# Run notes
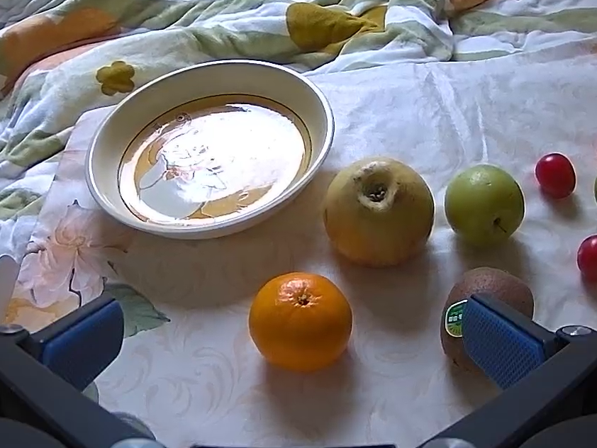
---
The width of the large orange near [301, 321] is 57 mm.
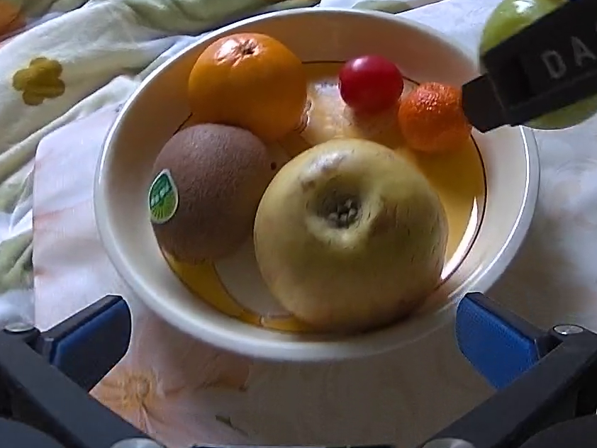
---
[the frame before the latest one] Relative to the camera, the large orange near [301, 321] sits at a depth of 270 mm.
